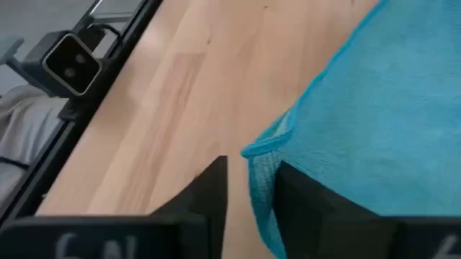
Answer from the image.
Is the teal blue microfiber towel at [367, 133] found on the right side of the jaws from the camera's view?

yes

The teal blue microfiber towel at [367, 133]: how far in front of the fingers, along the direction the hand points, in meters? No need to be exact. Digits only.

0.04

